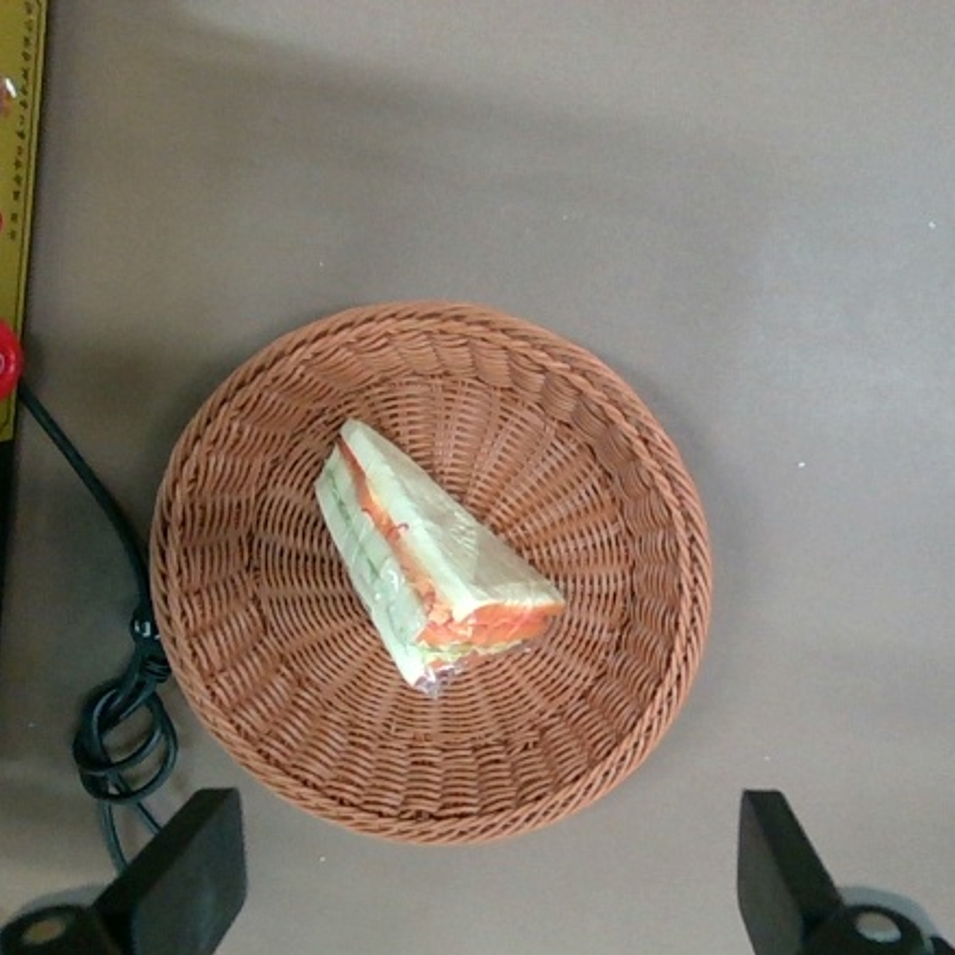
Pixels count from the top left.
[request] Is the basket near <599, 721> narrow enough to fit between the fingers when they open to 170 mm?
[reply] No
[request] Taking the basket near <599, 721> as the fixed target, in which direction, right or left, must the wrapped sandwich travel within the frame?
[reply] right
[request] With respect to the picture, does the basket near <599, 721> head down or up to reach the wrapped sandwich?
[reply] up
